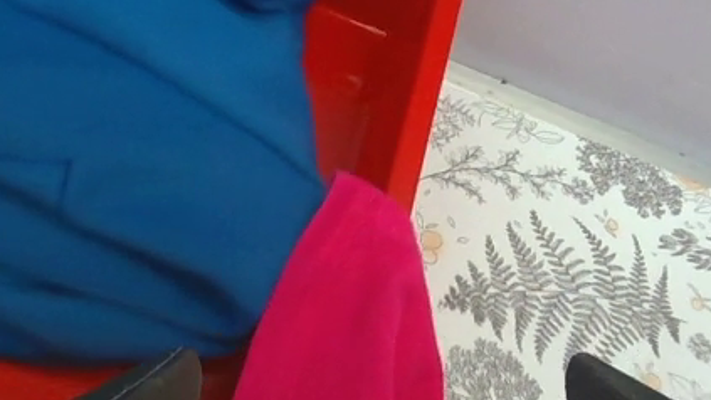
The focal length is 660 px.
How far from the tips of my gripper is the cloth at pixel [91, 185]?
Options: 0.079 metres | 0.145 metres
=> 0.145 metres
